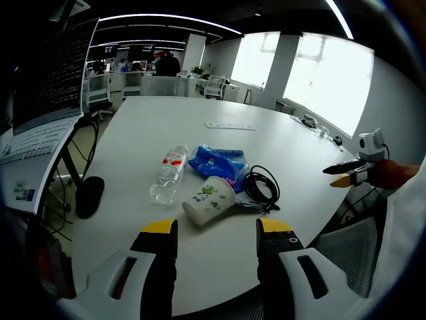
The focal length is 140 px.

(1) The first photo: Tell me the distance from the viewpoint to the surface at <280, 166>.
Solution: ~483 millimetres
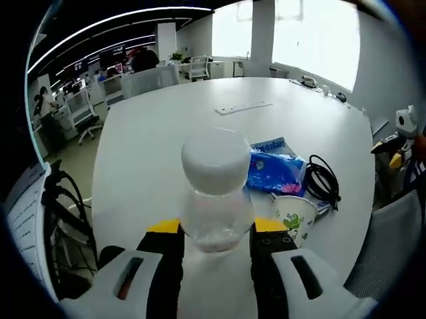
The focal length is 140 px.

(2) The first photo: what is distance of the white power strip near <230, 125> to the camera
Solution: ~695 millimetres
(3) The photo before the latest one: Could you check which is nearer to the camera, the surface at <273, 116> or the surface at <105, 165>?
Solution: The surface at <105, 165>
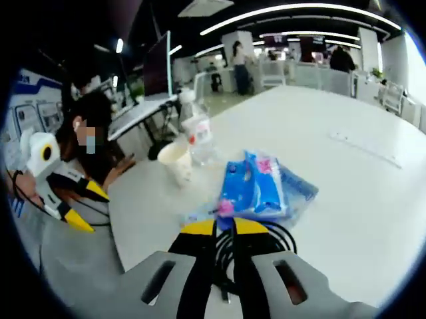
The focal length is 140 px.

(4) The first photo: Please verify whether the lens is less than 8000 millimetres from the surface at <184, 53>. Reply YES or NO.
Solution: YES
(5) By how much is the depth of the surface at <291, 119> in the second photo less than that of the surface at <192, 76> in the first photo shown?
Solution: 2522 millimetres
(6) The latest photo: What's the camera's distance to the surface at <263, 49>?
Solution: ~2620 millimetres
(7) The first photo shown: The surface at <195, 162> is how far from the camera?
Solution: ~348 millimetres
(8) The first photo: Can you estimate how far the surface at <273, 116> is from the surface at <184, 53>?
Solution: ~5499 millimetres
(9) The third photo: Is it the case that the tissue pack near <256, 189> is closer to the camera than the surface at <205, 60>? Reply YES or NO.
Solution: YES
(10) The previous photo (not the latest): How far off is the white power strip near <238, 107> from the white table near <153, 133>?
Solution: ~331 millimetres
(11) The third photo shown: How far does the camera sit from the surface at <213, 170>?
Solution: ~320 millimetres
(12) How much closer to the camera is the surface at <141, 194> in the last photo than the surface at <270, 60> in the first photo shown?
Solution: 2513 millimetres
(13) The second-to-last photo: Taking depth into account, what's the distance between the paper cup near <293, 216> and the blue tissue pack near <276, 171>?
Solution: ~108 millimetres
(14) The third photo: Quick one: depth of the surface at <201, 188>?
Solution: ~285 millimetres
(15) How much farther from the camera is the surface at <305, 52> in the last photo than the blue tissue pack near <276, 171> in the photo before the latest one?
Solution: 1563 millimetres
